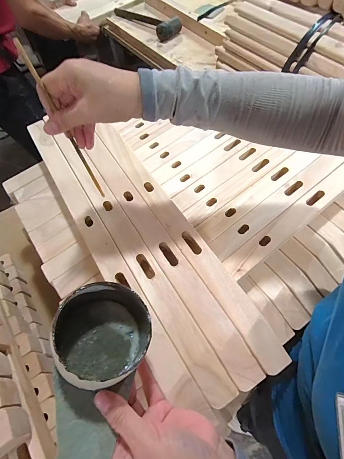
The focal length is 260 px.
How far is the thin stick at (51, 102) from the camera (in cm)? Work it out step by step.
Endpoints: (14, 37), (102, 196)
Actual span ≈ 20.6 cm
Span in the image = sqrt((102 - 14)^2 + (196 - 37)^2) = 182 px
Distance = focal length * actual span / span in the image = 260 * 20.6 / 182 = 29.4 cm
